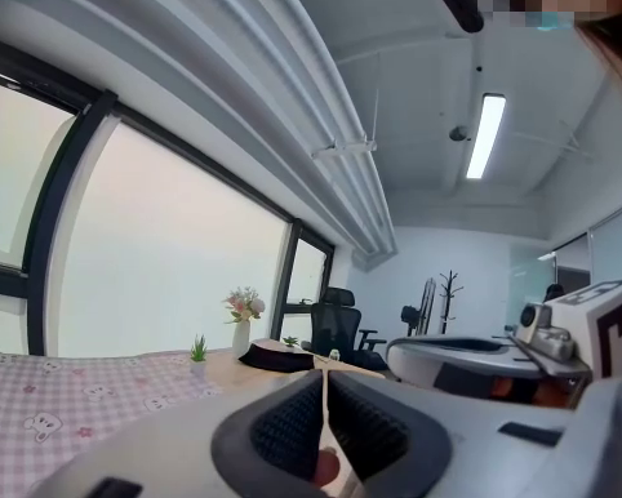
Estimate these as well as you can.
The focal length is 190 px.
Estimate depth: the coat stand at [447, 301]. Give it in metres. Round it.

2.43 m

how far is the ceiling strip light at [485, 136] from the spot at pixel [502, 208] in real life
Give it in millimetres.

1993 mm

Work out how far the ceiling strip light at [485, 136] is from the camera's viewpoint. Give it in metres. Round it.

1.40 m

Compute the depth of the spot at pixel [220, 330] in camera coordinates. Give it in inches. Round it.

51 in

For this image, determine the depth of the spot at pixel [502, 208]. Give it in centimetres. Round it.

251 cm

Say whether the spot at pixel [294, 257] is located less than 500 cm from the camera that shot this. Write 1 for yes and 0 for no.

1

